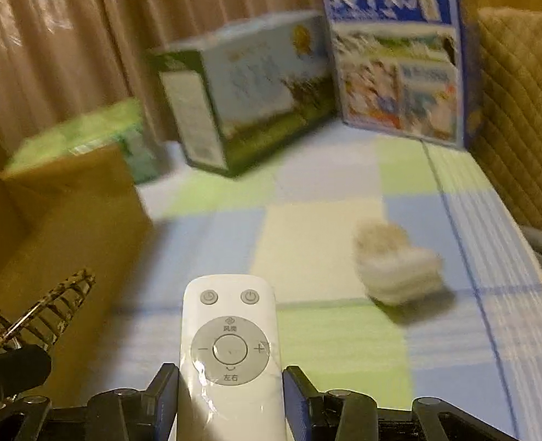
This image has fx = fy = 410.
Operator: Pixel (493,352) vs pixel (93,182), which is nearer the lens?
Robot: pixel (493,352)
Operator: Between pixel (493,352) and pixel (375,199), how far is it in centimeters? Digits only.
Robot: 25.5
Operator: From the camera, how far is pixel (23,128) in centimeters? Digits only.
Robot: 165.1
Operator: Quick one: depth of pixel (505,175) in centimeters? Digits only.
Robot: 66.9
